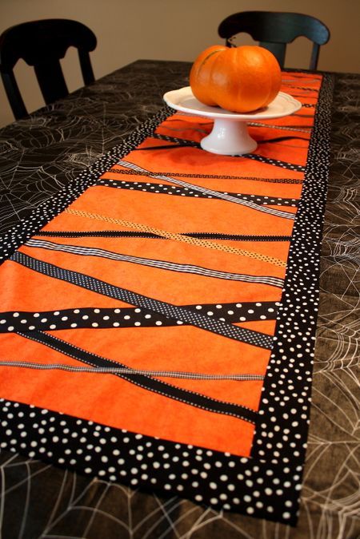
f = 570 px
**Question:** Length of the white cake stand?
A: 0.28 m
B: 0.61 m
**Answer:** A

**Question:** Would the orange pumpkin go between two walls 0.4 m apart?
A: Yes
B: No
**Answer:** A

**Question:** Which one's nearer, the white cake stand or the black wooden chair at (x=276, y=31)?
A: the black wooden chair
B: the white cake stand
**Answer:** B

